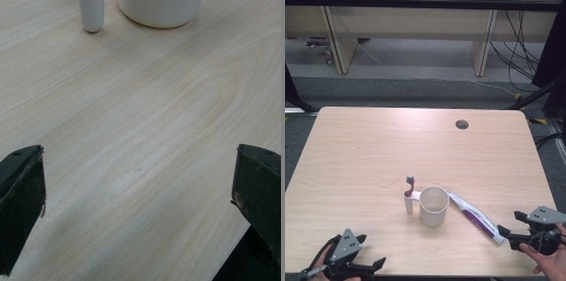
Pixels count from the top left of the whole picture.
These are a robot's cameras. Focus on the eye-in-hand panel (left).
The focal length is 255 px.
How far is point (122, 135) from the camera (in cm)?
15.1
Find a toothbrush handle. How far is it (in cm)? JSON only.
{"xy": [91, 15], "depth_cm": 18.4}
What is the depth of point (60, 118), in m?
0.154
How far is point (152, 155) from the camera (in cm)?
14.4
